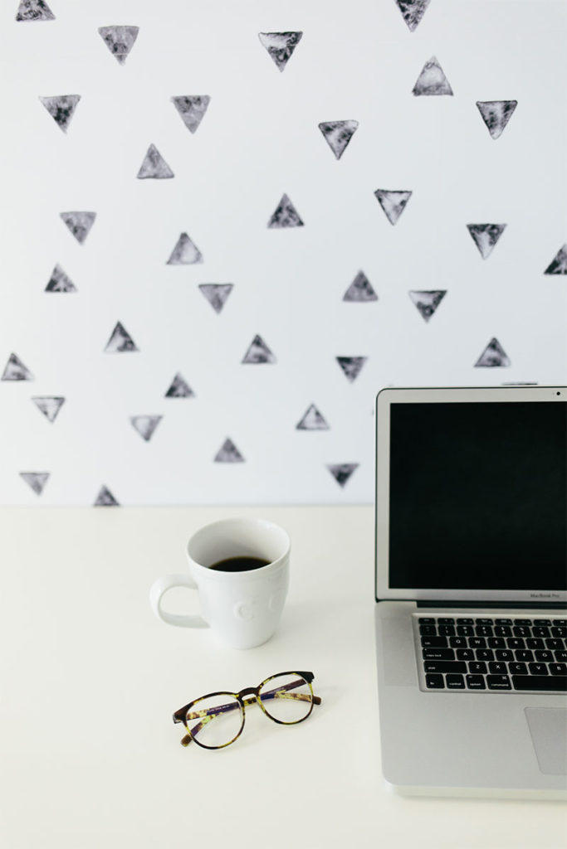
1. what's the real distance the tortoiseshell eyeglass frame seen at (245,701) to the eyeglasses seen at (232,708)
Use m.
0.015 meters.
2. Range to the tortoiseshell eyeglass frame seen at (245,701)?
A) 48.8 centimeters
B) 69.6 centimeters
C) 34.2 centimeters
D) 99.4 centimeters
D
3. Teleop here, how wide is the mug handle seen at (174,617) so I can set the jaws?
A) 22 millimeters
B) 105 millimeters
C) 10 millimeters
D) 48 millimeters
D
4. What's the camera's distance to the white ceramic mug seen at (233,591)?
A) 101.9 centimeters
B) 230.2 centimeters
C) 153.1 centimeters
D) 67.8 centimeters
A
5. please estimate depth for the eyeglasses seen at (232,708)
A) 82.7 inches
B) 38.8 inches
B
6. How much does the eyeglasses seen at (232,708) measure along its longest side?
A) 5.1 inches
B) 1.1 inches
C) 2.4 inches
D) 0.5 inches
A
